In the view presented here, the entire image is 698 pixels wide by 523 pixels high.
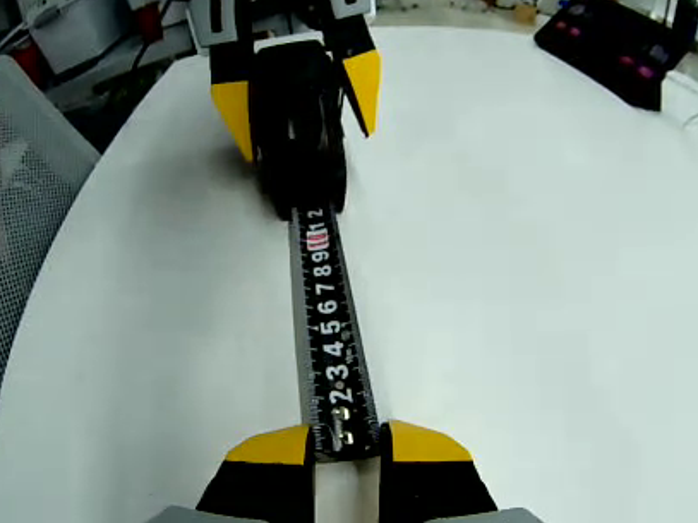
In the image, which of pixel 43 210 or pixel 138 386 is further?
pixel 43 210

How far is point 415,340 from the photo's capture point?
150 mm

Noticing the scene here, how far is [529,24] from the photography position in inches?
113.68

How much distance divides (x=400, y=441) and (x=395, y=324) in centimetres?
6.9

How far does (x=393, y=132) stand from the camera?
0.250m

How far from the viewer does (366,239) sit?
188 mm

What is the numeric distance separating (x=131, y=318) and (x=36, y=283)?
10.3 centimetres

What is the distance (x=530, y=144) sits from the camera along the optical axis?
0.785ft

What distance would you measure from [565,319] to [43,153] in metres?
0.416

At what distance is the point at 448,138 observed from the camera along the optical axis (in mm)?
244

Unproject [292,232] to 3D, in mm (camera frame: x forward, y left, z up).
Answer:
(188, 30, 15)

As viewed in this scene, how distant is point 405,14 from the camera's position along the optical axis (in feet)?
9.477

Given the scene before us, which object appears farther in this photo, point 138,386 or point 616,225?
point 616,225

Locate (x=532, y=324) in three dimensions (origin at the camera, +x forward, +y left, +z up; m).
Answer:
(0.150, -0.084, -0.030)

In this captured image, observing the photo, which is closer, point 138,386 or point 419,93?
point 138,386

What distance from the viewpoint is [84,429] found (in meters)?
0.123

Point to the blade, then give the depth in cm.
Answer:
[326, 343], 14.2 cm

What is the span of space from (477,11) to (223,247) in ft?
13.909

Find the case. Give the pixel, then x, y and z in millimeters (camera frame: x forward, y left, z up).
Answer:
(300, 127), at (173, 24, 67)
